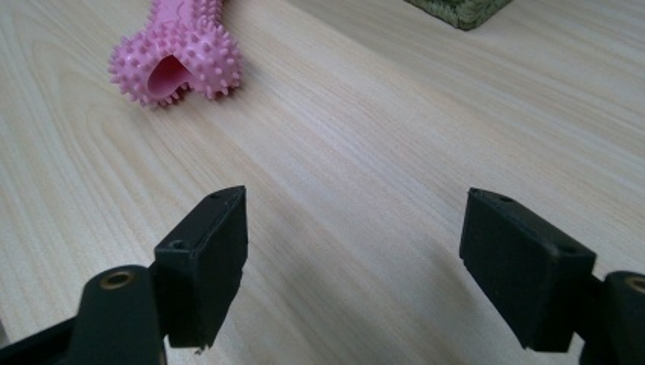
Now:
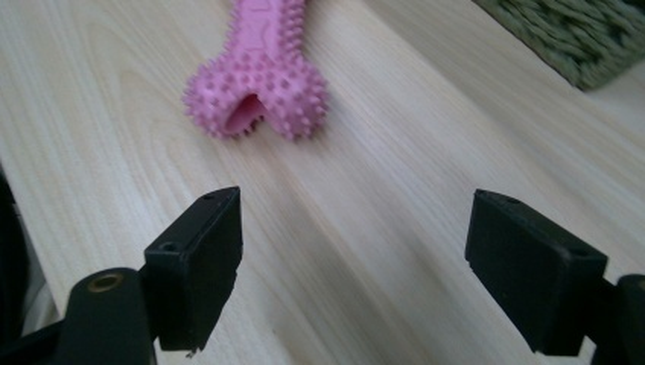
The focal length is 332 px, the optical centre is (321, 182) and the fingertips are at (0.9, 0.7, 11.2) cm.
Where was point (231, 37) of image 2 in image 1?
[151, 17]
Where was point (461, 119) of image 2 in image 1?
[365, 65]
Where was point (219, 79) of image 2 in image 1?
[138, 44]
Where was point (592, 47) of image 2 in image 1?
out of view
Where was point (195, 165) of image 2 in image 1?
[127, 133]
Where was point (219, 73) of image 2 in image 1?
[138, 40]
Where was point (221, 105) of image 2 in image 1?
[141, 65]
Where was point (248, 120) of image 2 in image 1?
[174, 87]
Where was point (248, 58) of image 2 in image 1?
[165, 28]
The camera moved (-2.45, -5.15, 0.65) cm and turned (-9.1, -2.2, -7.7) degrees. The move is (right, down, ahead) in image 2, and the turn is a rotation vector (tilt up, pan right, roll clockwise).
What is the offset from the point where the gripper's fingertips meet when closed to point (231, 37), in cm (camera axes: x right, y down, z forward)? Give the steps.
Same point in image 1: (151, 17)
Lens distortion: small
With the camera's turn undone = (151, 17) rotated by (9.1, 2.2, 7.7) degrees = (179, -74)
Disparity in y = -74 − 37 = -111 px
Pixels from centre = -74 − 182 = -256 px
Depth = (focal length × move down − pixels from centre × move ahead) / disparity = (332 × (-5.15) − (-256) × 0.65) / (-111) = (-1709.8 − (-166.4)) / (-111) = -1543.4 / (-111) = 13.9 cm
Right of the camera = (x − centre x) × depth / focal length = (231 − 321) × 13.9 / 332 = -3.8 cm
Down from the camera = (y − centre y) × depth / focal length = (37 − 182) × 13.9 / 332 = -6.1 cm
From the fingertips = (right, down, depth) − fingertips = (-3.8, -6.1, 13.9) − (0.9, 0.7, 11.2) = (-4.7, -6.8, 2.7) cm
Between the fingers? no
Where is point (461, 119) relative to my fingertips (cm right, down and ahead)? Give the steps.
Same point in image 1: (365, 65)
Lens distortion: small
With the camera's turn undone = (365, 65) rotated by (9.1, 2.2, 7.7) degrees = (402, 9)
Disparity in y = 9 − 119 = -110 px
Pixels from centre = 9 − 182 = -173 px
Depth = (focal length × move down − pixels from centre × move ahead) / disparity = (332 × (-5.15) − (-173) × 0.65) / (-110) = (-1709.8 − (-112.45)) / (-110) = -1597.35 / (-110) = 14.5 cm
Right of the camera = (x − centre x) × depth / focal length = (461 − 321) × 14.5 / 332 = 6.1 cm
Down from the camera = (y − centre y) × depth / focal length = (119 − 182) × 14.5 / 332 = -2.8 cm
From the fingertips = (right, down, depth) − fingertips = (6.1, -2.8, 14.5) − (0.9, 0.7, 11.2) = (5.2, -3.5, 3.3) cm
Between the fingers? no
